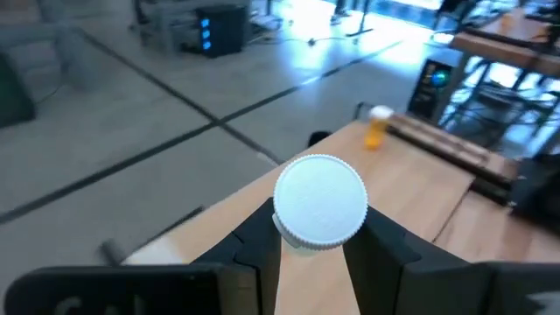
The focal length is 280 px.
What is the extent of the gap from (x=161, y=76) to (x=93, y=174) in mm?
1426

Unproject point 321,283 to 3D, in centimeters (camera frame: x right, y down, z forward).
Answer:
(3.5, 11.3, 25.8)

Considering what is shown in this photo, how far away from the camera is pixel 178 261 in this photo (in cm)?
26.5

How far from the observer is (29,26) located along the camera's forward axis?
225.1 cm

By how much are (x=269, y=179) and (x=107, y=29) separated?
4507 mm

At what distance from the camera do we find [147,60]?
3081 mm

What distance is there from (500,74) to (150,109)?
3.295 m

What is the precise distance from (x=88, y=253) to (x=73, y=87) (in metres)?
1.911

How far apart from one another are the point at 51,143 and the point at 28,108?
0.462 meters

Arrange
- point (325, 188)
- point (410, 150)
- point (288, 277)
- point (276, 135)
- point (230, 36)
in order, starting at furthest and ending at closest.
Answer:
point (230, 36), point (276, 135), point (410, 150), point (288, 277), point (325, 188)

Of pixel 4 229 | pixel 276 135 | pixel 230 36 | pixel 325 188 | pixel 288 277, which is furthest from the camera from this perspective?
pixel 230 36

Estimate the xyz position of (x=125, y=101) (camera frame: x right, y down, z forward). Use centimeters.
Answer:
(-134.3, -50.6, 240.1)

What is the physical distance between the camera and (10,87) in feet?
6.545

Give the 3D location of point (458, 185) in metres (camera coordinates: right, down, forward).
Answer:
(0.235, 0.033, 0.378)

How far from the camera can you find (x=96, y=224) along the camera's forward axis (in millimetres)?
1439

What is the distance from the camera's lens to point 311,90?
9.073 feet

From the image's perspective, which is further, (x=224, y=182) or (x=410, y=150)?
(x=224, y=182)

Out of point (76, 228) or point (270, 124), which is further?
point (270, 124)

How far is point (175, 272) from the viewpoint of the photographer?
35 millimetres

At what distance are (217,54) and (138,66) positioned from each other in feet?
2.805

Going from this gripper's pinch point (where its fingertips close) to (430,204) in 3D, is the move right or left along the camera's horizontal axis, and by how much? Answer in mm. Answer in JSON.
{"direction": "right", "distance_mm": 171}

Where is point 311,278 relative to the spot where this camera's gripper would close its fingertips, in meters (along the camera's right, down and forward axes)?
(0.017, 0.090, 0.152)

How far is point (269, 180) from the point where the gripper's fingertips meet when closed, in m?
0.252

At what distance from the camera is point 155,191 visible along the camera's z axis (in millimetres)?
1635

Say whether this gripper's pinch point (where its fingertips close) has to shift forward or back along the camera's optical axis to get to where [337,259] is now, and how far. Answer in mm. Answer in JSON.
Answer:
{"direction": "forward", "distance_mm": 169}

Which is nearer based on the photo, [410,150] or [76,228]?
[410,150]

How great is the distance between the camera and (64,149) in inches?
74.09
